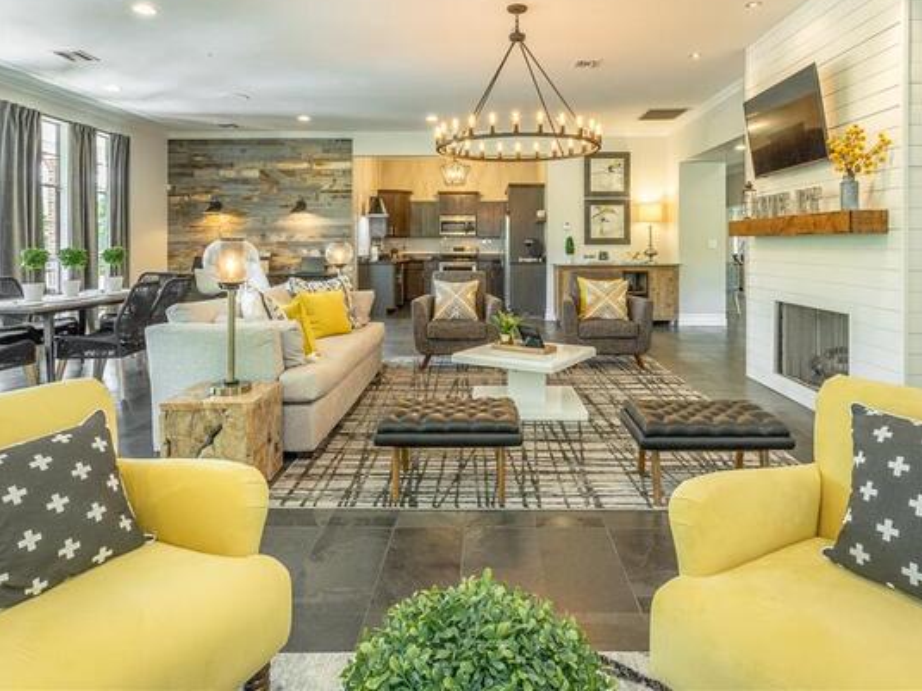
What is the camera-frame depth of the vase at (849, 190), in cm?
476.2
